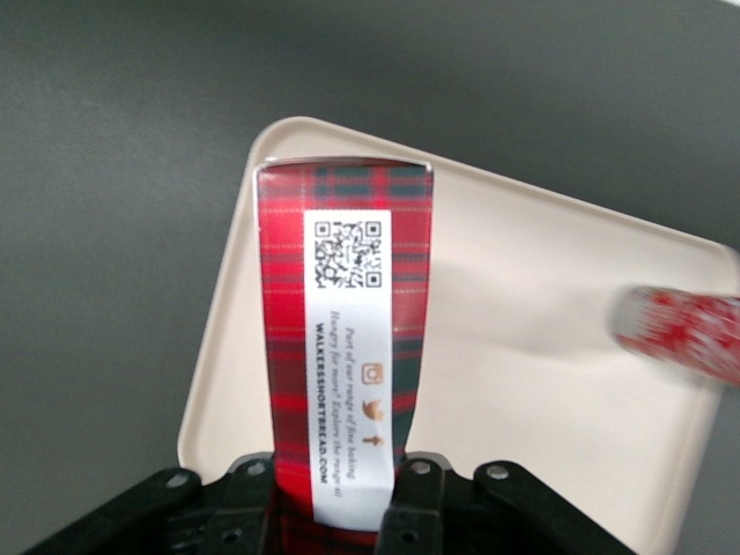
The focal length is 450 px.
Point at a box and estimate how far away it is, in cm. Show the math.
Pixel: (348, 301)
Edge pixels: (341, 156), (368, 531)
Span in the image = sqrt((368 - 341)**2 + (531 - 156)**2) = 376 px
Actual span ~ 8.4 cm
Distance = focal length * actual span / span in the image = 450 * 8.4 / 376 = 10.1 cm
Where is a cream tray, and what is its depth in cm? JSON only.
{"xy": [519, 382], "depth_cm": 34.2}
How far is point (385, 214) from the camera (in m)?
0.090
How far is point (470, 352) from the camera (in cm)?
33.7
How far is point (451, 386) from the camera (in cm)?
33.8
